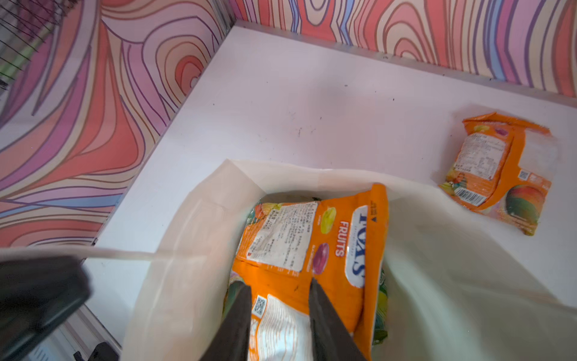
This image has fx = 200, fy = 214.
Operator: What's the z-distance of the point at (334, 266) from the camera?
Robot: 11.7 centimeters.
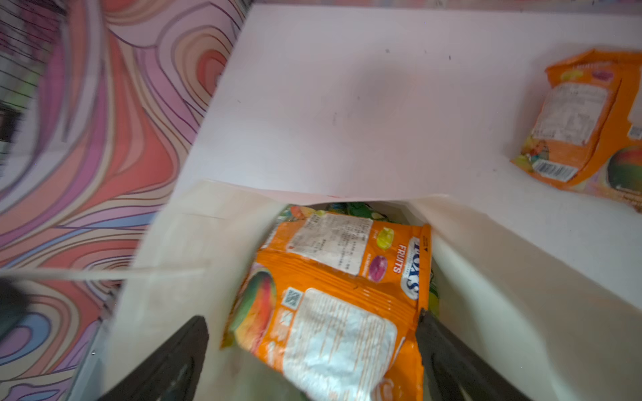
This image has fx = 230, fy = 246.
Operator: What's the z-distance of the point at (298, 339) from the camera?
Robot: 14.4 centimeters.
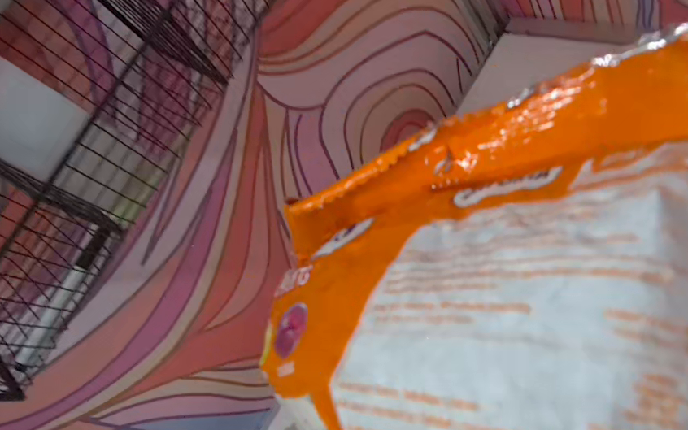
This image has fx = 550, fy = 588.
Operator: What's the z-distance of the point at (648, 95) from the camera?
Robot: 7.5 centimeters.
